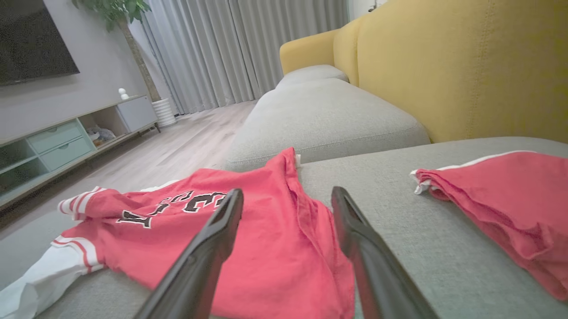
Give the range difference of the red cloth seen at 510,199 relative to the spot at pixel 171,283.
Answer:
10.6 cm
Give the range difference of the spot at pixel 326,15 relative to the spot at pixel 412,231.
Answer:
278.8 cm
Give the range difference of the spot at pixel 151,47 relative to the red hem seen at 316,236.
Answer:
315.1 cm
Camera distance of the spot at pixel 133,17?
Answer:
244.7 cm
Check whether the distance from the camera to the spot at pixel 465,12 is below 68 cm.
Answer:
yes
What's the distance to the spot at pixel 497,127 from the camera position?
Answer:
42.9 cm
How far is the red hem seen at 316,236 from the red cloth seen at 510,199?
Answer:
15.9 cm
How far is the spot at pixel 497,127 to the spot at pixel 133,17?
Answer:
347.0 cm
